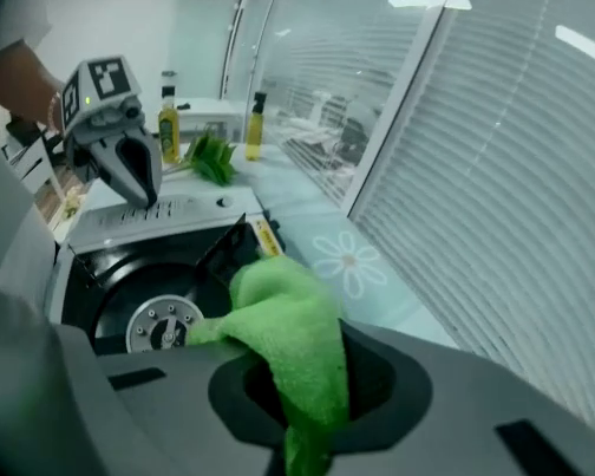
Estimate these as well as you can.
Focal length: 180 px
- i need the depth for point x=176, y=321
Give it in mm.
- 130 millimetres
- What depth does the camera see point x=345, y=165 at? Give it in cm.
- 41.6 centimetres
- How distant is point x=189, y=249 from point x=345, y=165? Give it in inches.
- 15.1 inches
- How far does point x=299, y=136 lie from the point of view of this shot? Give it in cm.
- 58.5 centimetres
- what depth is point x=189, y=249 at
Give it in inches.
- 6.9 inches
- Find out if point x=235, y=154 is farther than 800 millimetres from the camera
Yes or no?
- No
